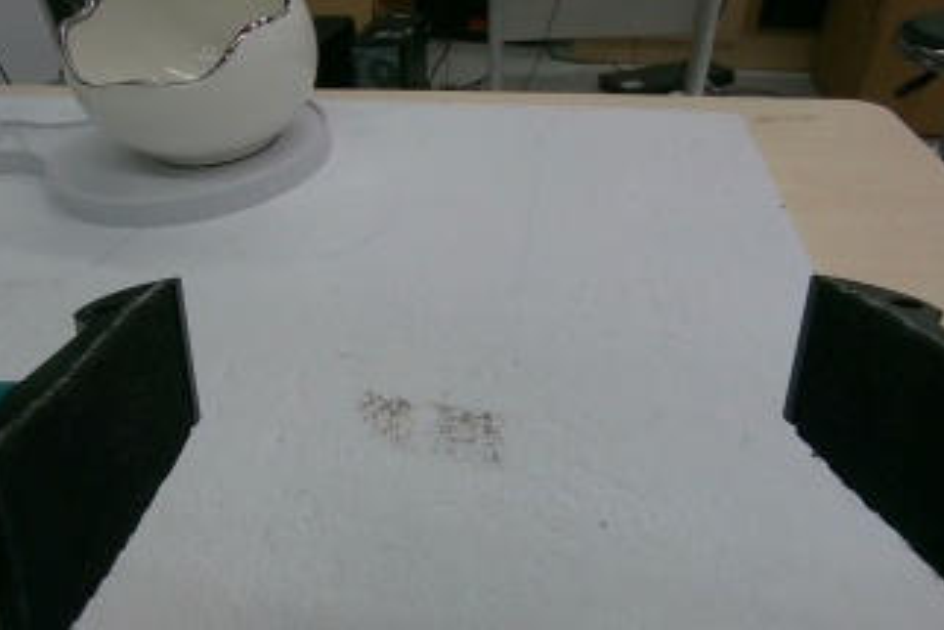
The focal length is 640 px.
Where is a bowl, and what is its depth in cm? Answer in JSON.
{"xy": [186, 45], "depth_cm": 39.4}
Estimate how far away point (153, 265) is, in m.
0.305
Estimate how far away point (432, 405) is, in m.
0.222
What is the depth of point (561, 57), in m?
2.439
